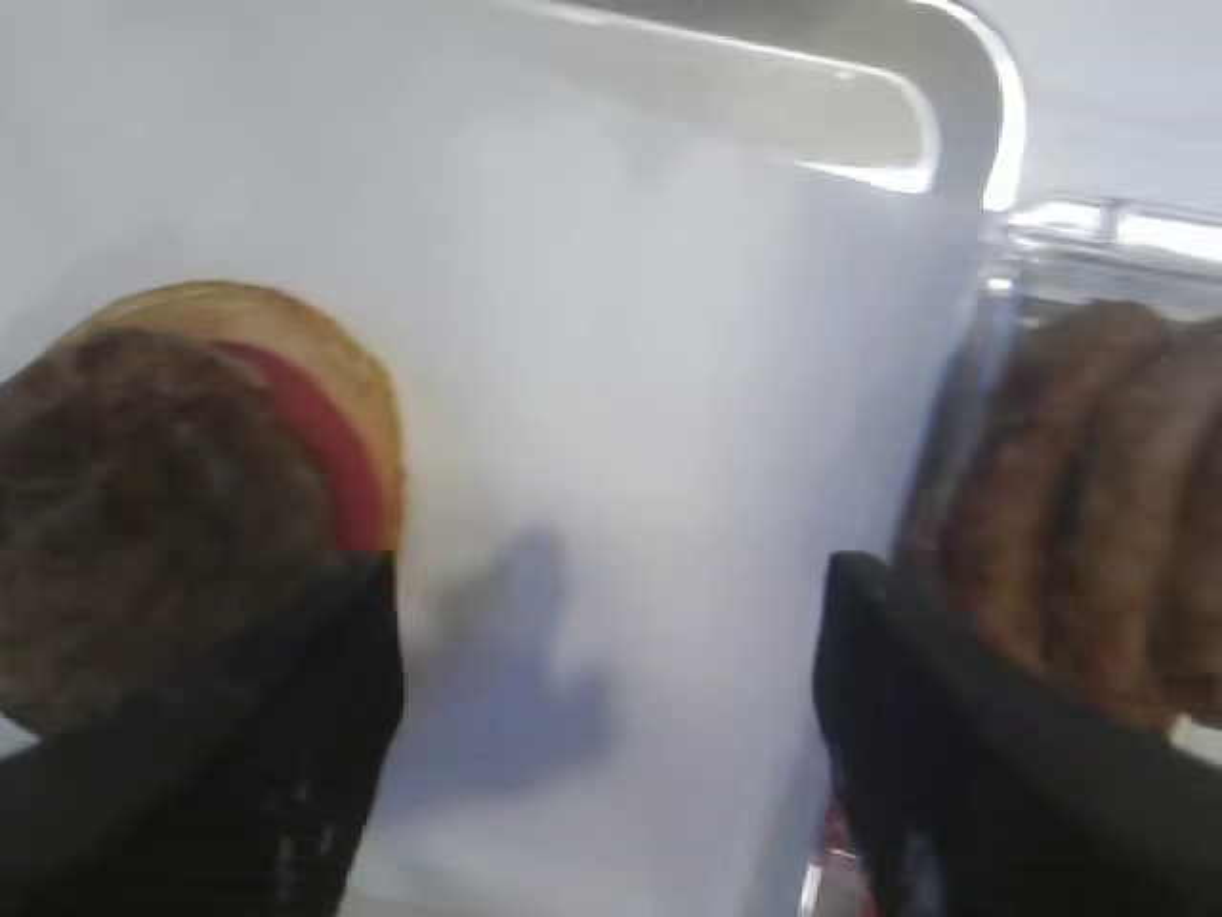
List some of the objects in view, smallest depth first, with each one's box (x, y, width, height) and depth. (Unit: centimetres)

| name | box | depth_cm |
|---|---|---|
| brown burger patty | [941, 302, 222, 372] | 17.6 |
| brown burger patty | [1052, 323, 170, 407] | 17.9 |
| clear plastic container | [899, 197, 323, 565] | 19.3 |
| brown burger patty | [0, 331, 330, 405] | 19.8 |
| red tomato slice | [216, 342, 168, 210] | 21.0 |
| white cutting board | [0, 0, 980, 917] | 23.2 |

